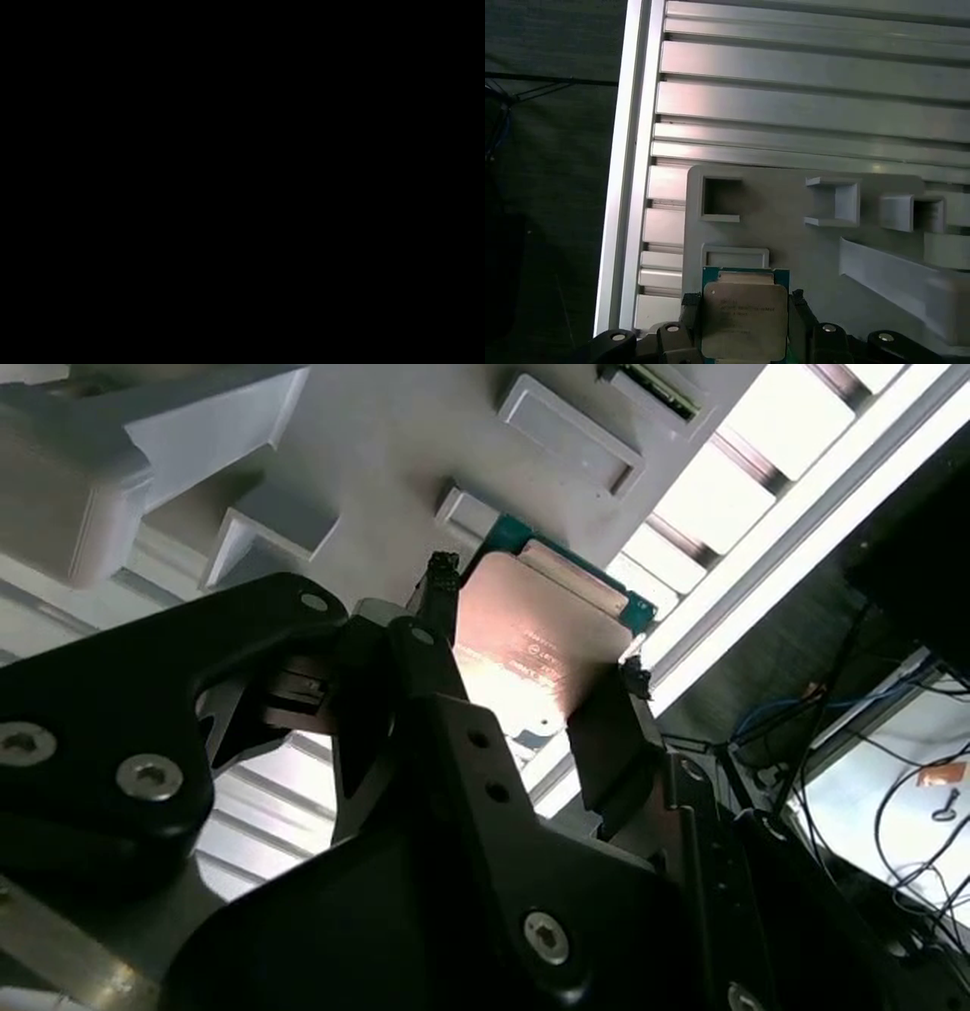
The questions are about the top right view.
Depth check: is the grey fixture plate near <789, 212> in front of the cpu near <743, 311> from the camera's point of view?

no

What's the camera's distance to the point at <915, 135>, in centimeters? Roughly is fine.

28 cm

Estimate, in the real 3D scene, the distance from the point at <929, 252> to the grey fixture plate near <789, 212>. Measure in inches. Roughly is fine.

5 in

